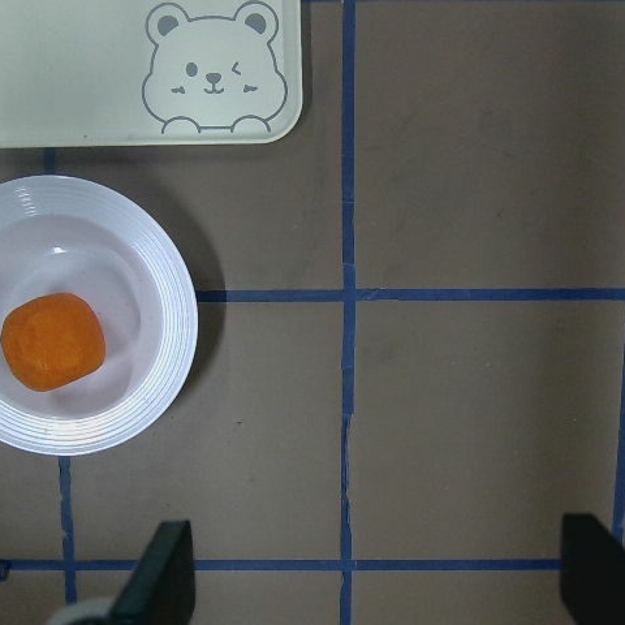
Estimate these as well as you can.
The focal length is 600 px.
1. Fingertips to the orange near [52, 335]: how far?
around 0.348 m
2. To center the gripper's aim on the white round plate near [41, 235], which vertical direction in the camera picture?
up
3. Can you see if the white round plate near [41, 235] is left of the fingertips?
yes
4. If the end effector travels 0.1 m straight along where it's pointed, does it stop short of the white round plate near [41, 235]?
yes
